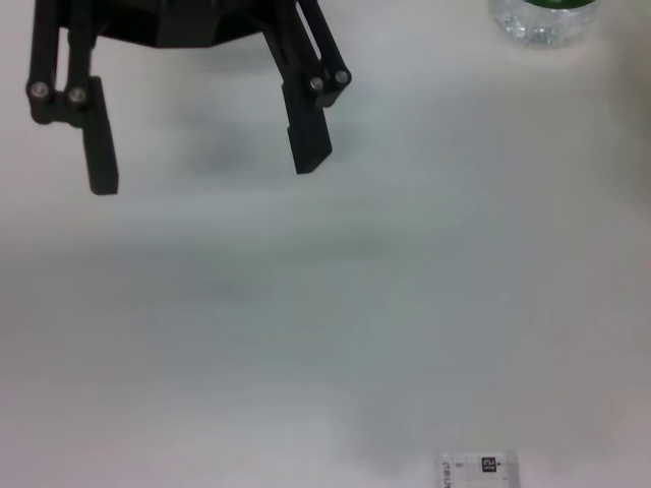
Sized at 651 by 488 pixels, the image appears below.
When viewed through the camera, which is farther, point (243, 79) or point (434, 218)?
point (243, 79)

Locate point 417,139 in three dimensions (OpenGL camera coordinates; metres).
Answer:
(0.043, 0.053, -0.310)

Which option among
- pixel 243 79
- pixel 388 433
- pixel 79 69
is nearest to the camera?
pixel 79 69

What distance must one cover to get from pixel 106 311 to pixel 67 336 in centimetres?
1.8

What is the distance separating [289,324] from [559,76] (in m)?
0.194

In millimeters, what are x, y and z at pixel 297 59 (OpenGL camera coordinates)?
(-12, 64, -213)

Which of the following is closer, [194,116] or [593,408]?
[593,408]

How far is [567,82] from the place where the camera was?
1.063 ft

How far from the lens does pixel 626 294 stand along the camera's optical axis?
0.270 m

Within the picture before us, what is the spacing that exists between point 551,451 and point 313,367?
0.099 m

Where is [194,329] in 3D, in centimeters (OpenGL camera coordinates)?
(-6.0, -3.7, -26.8)

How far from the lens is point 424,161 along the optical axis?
304 mm

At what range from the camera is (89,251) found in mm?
286

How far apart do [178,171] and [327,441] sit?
0.488 feet

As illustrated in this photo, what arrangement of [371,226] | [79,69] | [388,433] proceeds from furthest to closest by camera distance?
[371,226] > [388,433] > [79,69]

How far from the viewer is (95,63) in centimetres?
33.8

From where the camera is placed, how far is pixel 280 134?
314 millimetres

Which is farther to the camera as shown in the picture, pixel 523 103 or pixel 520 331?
pixel 523 103

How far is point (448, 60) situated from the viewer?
1.092ft

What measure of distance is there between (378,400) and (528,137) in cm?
15.2

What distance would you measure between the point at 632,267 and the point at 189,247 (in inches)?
7.85

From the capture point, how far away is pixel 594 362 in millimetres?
257

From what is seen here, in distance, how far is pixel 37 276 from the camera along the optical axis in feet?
0.922
